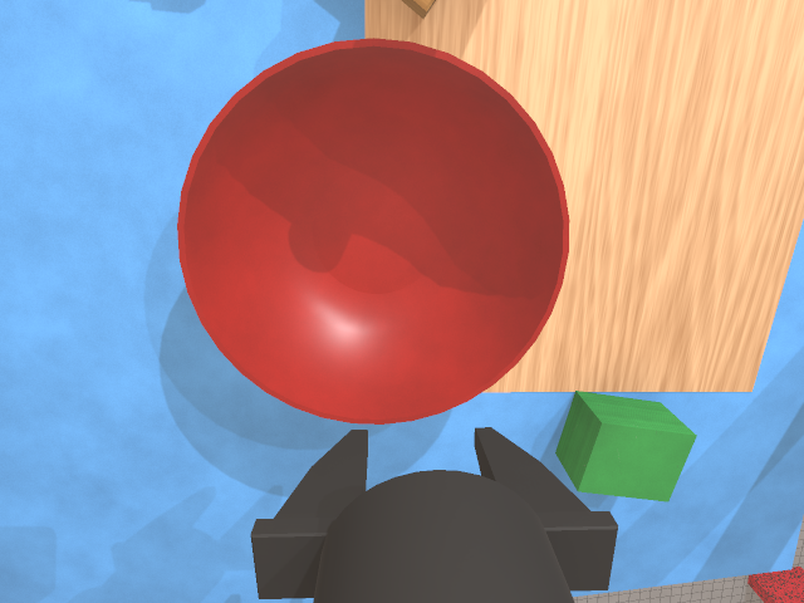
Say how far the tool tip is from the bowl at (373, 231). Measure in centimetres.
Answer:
14.7
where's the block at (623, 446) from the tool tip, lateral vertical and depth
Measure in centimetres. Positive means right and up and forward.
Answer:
(+13.4, -8.0, +10.8)
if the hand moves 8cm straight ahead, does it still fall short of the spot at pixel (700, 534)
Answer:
Yes
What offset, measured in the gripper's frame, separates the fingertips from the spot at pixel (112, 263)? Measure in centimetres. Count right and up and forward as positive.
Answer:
(-17.6, +3.2, +13.6)
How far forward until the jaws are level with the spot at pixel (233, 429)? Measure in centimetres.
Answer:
14.0
